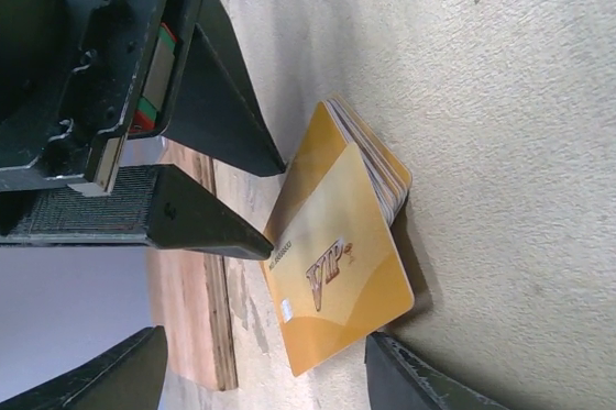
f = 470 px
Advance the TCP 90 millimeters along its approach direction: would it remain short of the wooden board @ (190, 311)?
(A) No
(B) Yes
(B) Yes

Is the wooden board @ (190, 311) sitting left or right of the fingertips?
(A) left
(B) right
(A) left

